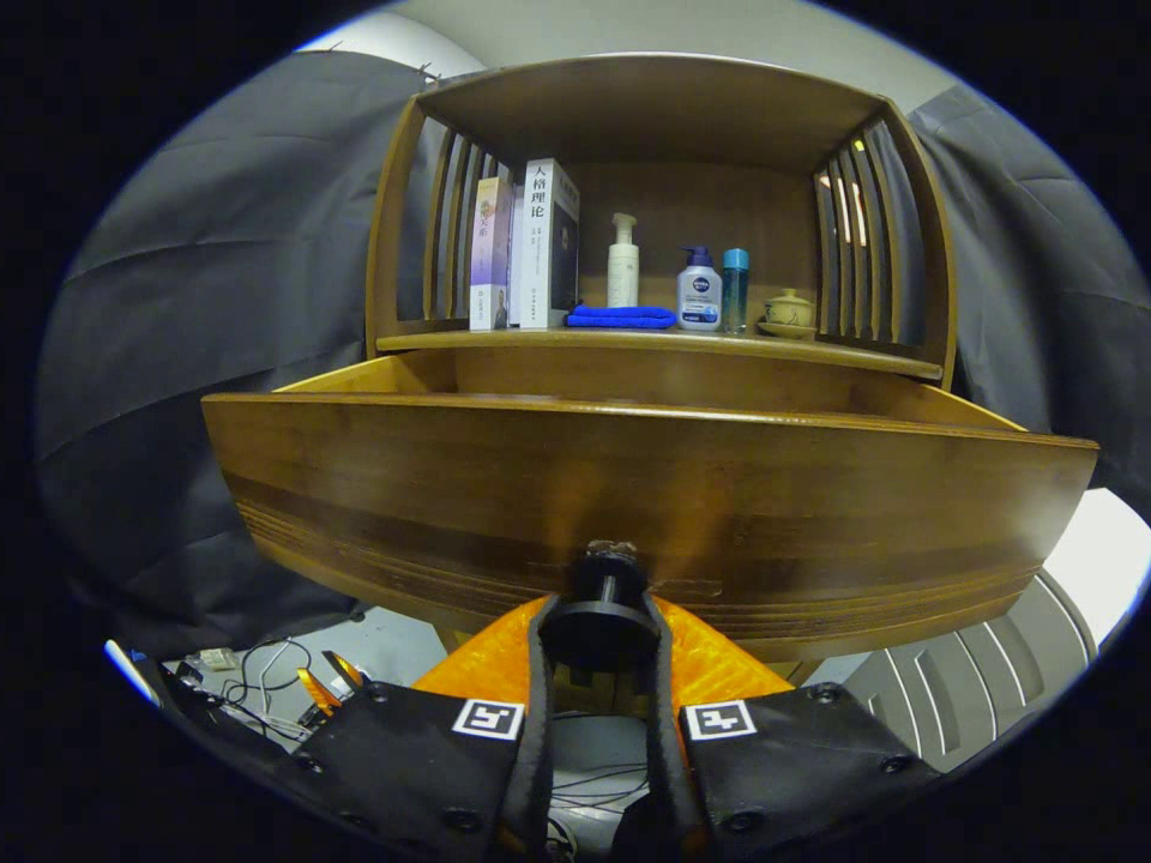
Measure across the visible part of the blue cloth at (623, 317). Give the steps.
Real size ≈ 13.4 cm
Edges: (567, 316), (675, 318)
Apparent size = sqrt((675 - 567)^2 + (318 - 316)^2) = 108 px
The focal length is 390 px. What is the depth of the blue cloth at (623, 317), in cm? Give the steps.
Depth = focal length * real size / apparent size = 390 * 13.4 / 108 = 48.4 cm
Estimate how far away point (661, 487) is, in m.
0.125
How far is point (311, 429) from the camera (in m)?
0.137
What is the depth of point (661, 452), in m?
0.120
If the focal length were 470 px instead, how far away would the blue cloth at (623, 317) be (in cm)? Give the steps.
Depth = focal length * real size / apparent size = 470 * 13.4 / 108 = 58.3 cm
